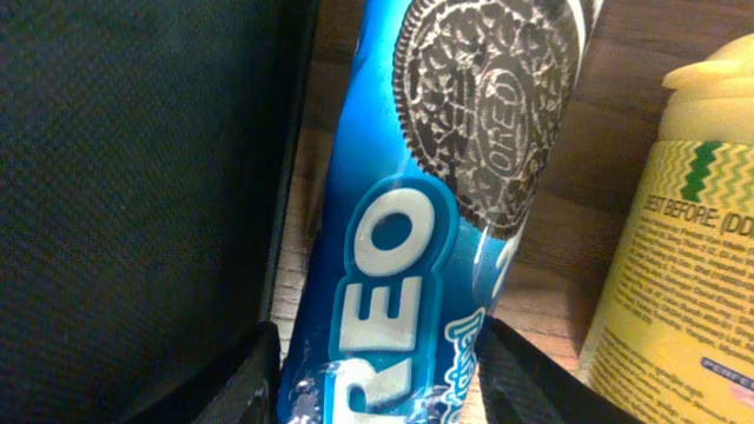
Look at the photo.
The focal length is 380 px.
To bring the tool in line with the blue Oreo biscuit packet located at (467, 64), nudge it right.
